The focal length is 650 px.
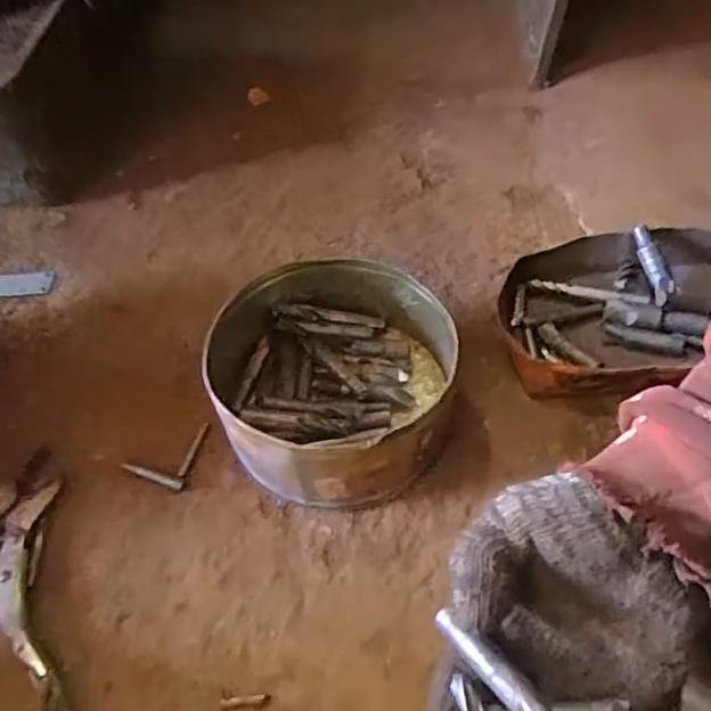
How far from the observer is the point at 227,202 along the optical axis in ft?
2.25

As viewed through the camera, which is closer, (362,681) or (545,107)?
(362,681)

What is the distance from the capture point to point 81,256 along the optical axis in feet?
2.17

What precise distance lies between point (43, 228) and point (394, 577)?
20.24 inches

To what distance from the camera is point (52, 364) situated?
58.5 cm

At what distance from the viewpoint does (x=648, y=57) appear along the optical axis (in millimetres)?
809

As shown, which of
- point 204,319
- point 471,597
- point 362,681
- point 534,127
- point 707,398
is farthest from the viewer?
point 534,127

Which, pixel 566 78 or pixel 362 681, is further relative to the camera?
pixel 566 78

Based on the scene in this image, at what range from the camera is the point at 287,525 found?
49.6 centimetres

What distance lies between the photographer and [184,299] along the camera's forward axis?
25.37 inches

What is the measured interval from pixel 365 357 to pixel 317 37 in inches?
23.79

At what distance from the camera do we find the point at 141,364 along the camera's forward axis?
0.59 meters

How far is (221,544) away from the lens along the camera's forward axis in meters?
0.49

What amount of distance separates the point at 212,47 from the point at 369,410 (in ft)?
1.92

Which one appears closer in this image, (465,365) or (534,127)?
(465,365)

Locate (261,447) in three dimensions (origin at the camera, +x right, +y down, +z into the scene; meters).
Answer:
(-0.066, 0.064, 0.451)

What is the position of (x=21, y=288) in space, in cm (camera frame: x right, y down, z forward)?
(-23.9, -4.8, 46.3)

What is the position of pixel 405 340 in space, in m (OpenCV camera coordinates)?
(0.044, -0.014, 0.578)

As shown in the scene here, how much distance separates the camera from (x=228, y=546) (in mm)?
484

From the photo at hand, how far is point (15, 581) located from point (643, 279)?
0.57 metres

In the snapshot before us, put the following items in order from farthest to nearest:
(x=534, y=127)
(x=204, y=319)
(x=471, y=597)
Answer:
1. (x=534, y=127)
2. (x=204, y=319)
3. (x=471, y=597)

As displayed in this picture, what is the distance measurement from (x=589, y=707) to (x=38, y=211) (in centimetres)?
67.8

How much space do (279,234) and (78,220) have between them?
217 mm
